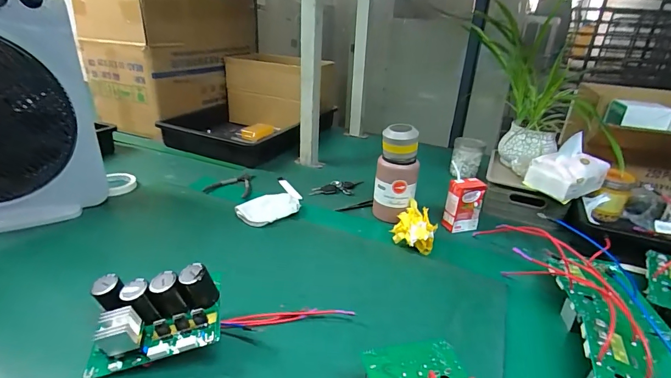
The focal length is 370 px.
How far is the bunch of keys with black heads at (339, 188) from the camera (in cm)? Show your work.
Edges: (309, 194), (363, 182)
Actual size: about 14.0 cm
Apparent size = sqrt((363 - 309)^2 + (194 - 182)^2) = 55 px
Distance from the camera = focal length * actual size / apparent size = 370 * 14.0 / 55 = 94.2 cm
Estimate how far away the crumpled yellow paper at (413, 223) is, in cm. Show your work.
Edges: (415, 199), (397, 244)
Actual size: about 9.6 cm
Apparent size = sqrt((415 - 397)^2 + (244 - 199)^2) = 48 px
Distance from the camera = focal length * actual size / apparent size = 370 * 9.6 / 48 = 74.0 cm
